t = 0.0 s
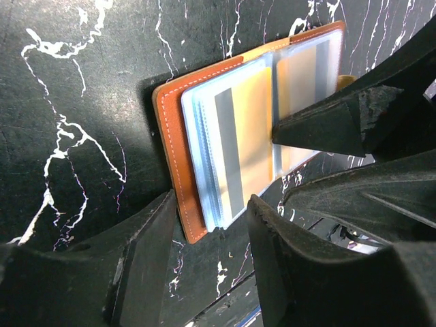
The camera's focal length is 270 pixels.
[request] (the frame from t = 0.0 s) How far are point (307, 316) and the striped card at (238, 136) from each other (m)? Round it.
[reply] roughly 0.10 metres
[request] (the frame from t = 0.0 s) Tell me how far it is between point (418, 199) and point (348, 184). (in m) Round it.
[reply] approx 0.04 metres
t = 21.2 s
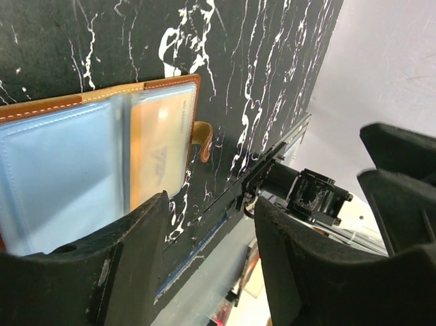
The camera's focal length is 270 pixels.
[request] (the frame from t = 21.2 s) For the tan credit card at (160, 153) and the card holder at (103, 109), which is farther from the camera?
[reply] The tan credit card is more distant.
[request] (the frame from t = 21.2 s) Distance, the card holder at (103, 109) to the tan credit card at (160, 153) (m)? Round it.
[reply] That's roughly 0.06 metres.
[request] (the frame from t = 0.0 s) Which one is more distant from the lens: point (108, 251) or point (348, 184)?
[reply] I'd go with point (348, 184).
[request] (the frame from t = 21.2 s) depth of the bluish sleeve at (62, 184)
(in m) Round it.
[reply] I'd estimate 0.13 metres.
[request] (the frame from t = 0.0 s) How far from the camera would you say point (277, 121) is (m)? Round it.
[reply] Point (277, 121) sits about 0.18 metres away.
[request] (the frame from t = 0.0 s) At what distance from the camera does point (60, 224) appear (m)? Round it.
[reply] Roughly 0.11 metres.
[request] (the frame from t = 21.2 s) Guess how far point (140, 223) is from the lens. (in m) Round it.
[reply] I'd say 0.10 metres.
